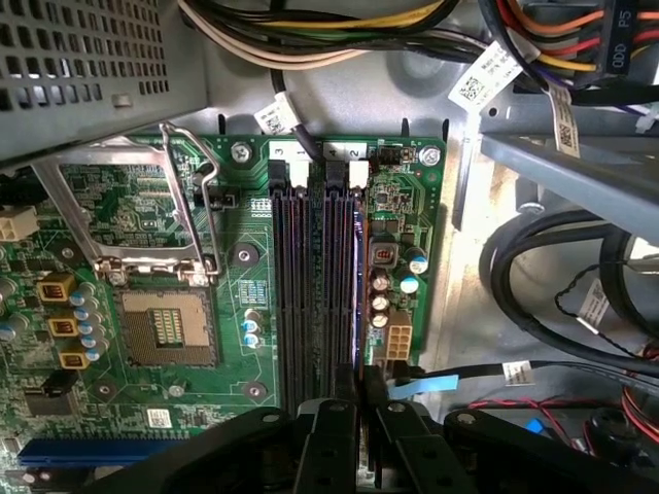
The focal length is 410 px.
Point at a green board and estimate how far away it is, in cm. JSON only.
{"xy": [125, 198], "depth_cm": 16.2}
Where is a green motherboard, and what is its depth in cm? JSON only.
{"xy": [181, 359], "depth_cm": 19.3}
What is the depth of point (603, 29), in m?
0.12
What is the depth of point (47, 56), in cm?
6.6
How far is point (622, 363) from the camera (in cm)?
18.1
